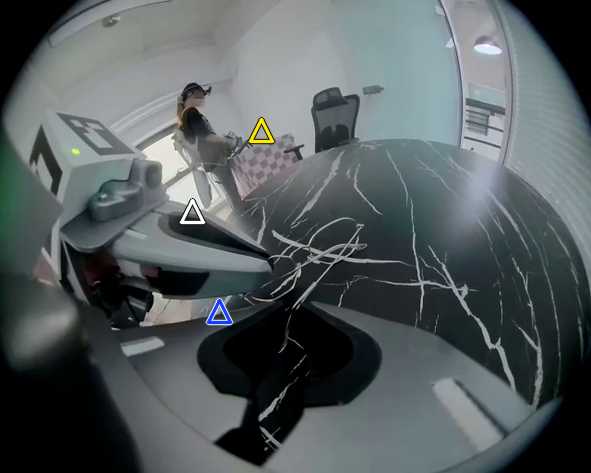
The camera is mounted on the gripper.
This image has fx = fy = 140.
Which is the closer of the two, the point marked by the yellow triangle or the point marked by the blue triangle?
the point marked by the blue triangle

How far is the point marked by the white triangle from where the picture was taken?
Roughly 10.5 centimeters.

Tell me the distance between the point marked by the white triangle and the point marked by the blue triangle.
approx 12.2 centimeters

